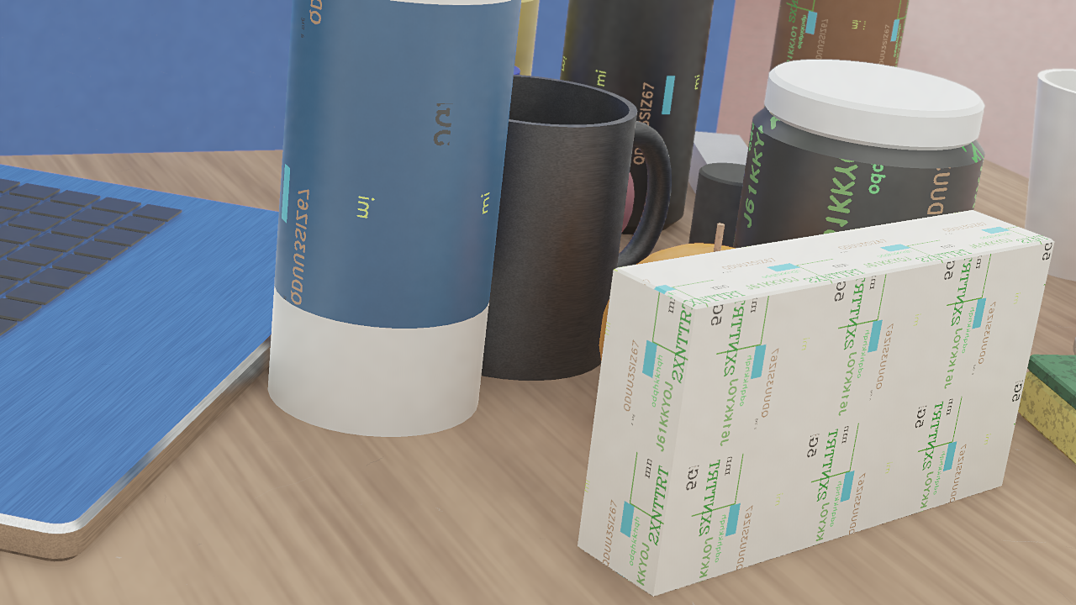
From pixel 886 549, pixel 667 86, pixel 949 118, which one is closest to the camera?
pixel 886 549

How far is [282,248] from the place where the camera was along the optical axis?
2.045 ft

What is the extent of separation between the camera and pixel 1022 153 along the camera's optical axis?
12.590ft

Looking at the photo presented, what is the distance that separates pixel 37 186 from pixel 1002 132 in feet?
11.314

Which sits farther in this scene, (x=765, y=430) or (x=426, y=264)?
(x=426, y=264)

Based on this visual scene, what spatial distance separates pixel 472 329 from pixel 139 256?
17.3 centimetres

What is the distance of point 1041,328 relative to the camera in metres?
0.808

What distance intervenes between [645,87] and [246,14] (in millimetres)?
428

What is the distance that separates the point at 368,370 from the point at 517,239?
3.33 inches

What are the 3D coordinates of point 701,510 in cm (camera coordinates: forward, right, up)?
(53.8, 4.8, -6.1)

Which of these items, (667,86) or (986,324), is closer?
(986,324)

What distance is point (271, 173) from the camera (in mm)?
904

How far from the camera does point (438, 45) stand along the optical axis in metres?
0.580

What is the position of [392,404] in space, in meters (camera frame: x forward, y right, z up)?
(0.621, -0.050, -0.035)

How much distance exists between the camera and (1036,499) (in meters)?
0.635

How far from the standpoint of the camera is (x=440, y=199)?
600mm

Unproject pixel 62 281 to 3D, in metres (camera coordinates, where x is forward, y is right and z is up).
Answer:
(0.695, -0.181, 0.008)

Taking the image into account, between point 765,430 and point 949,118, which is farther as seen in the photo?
point 949,118

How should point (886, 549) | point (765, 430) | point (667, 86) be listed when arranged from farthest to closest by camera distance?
1. point (667, 86)
2. point (886, 549)
3. point (765, 430)

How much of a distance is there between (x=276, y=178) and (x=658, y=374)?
0.417 meters

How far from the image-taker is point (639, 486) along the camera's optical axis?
0.536m

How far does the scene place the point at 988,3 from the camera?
18.587 feet

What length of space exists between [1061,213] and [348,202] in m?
0.417
